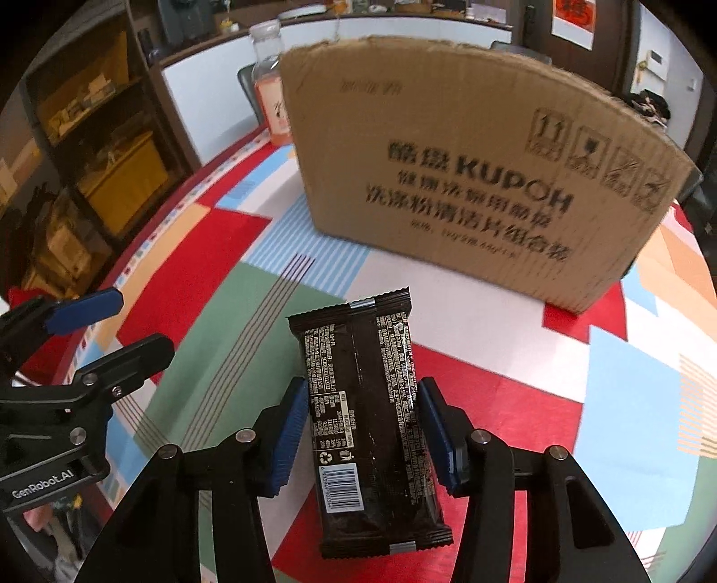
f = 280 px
is the surface at (160, 131) behind the surface at (266, 95) depth-wise yes
From the camera, how far is the surface at (153, 292)? No need to be exact. about 222 mm
camera to the surface at (362, 254) distance pls
No need to be exact. about 217 mm
